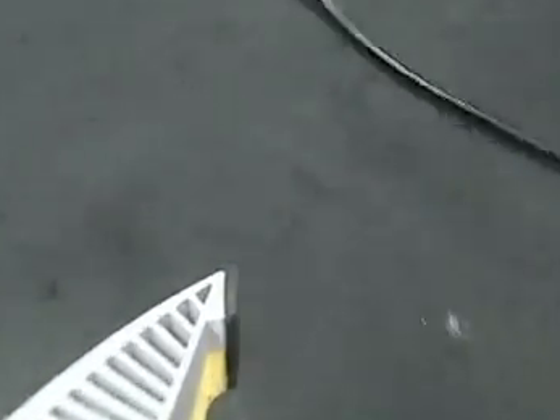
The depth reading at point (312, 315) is 9.8 inches.
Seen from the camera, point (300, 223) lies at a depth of 10.1 inches.
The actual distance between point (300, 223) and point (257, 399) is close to 2.4 inches.
